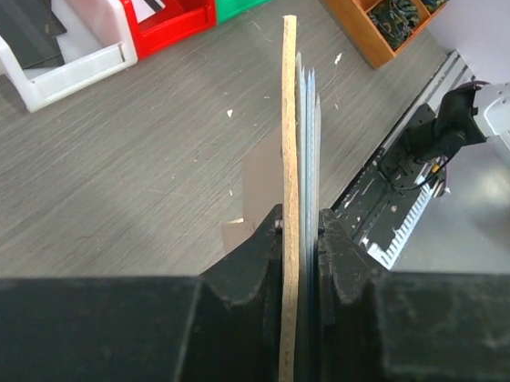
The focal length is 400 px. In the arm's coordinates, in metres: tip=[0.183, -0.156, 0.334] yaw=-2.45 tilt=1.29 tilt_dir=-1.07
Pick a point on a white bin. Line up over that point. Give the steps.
White bin: at (96, 43)
Going straight down, the gripper lands at: (139, 276)
Offset right in the picture: about -0.084 m
Offset up in the picture: about 0.248 m
Picture right, in the arm's axes = (cos(yaw), sin(yaw)) = (cos(-2.45), sin(-2.45)) = (-0.770, -0.638)
Picture up, in the arm's axes = (-sin(yaw), cos(yaw)) = (0.638, -0.770)
Move = offset right * picture right + offset up * picture up = -0.084 * (-0.770, -0.638) + 0.248 * (0.638, -0.770) = (0.223, -0.137) m
Target = tip + move = (0.183, -0.156) + (0.223, -0.137) = (0.406, -0.293) m
Distance to move = sqrt(0.223^2 + (-0.137)^2) = 0.262 m
Lined up before the move (within 0.02 m)? 0.262 >= 0.02, so no
